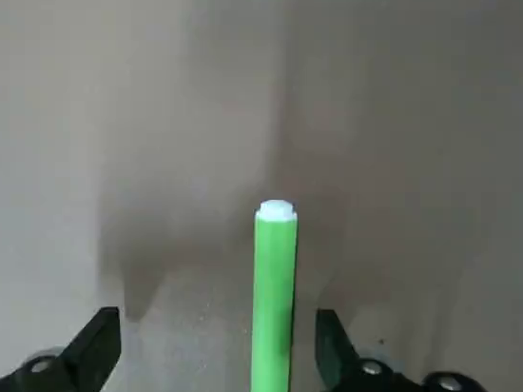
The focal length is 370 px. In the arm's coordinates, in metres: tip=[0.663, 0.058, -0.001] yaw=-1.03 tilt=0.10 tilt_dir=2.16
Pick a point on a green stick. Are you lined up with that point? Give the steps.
Green stick: pixel (274, 307)
Where the gripper would land: (219, 317)
Offset right in the picture ~ 0.022 m
Offset up in the picture ~ 0.008 m
Picture right, in the arm's axes = (cos(yaw), sin(yaw)) = (cos(-1.03), sin(-1.03)) = (0.515, -0.857)
Picture up, in the arm's axes = (-sin(yaw), cos(yaw)) = (0.857, 0.515)
Move = offset right * picture right + offset up * picture up = 0.022 * (0.515, -0.857) + 0.008 * (0.857, 0.515) = (0.018, -0.015) m
New position = tip + move = (0.663, 0.058) + (0.018, -0.015) = (0.681, 0.043) m
Length of the move = sqrt(0.018**2 + (-0.015)**2) = 0.023 m
Lined up (within 0.02 m)? 0.023 >= 0.02, so no
